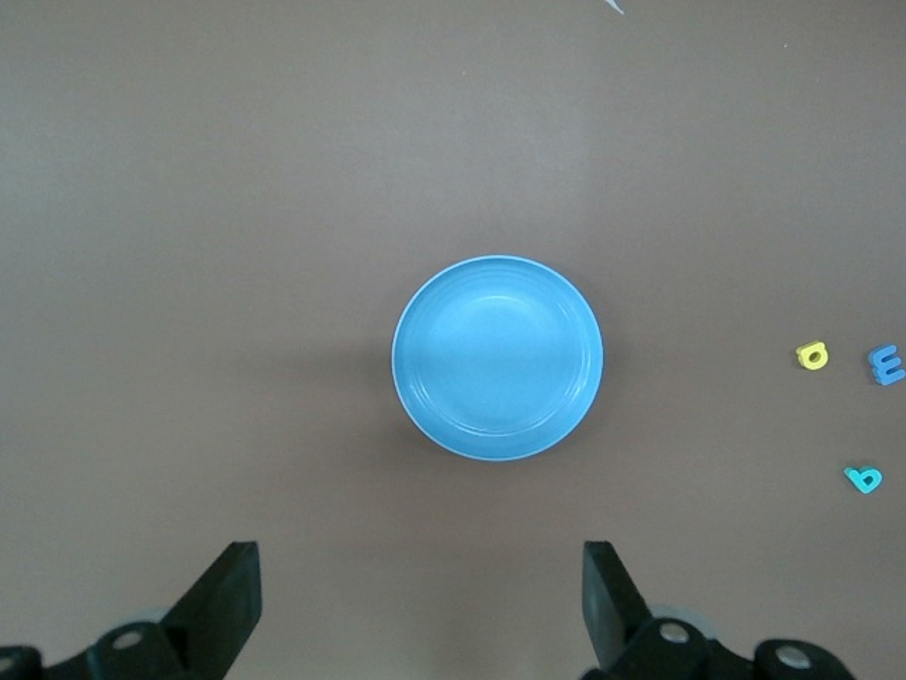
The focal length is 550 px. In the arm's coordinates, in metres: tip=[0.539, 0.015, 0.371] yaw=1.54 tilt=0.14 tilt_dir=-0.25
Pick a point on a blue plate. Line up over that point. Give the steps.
Blue plate: at (499, 346)
Where the gripper would land: (458, 326)
Offset right in the picture ≈ 0.039 m
Offset up in the picture ≈ -0.020 m
Picture right, in the arm's axes = (cos(yaw), sin(yaw)) = (cos(1.54), sin(1.54)) = (0.031, 1.000)
Picture up, in the arm's axes = (-sin(yaw), cos(yaw)) = (-1.000, 0.031)
Move = offset right * picture right + offset up * picture up = 0.039 * (0.031, 1.000) + (-0.020) * (-1.000, 0.031) = (0.021, 0.038) m
Goal = tip + move = (0.539, 0.015) + (0.021, 0.038) = (0.560, 0.053) m
Distance to move = sqrt(0.021^2 + 0.038^2) = 0.043 m
Lined up already (within 0.02 m)? 0.043 >= 0.02, so no
